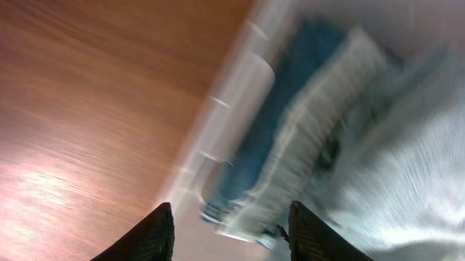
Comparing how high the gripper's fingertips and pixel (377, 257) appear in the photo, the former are higher.
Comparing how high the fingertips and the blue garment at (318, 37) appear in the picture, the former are lower.
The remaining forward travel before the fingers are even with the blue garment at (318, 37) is 224 mm.
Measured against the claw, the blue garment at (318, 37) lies right.
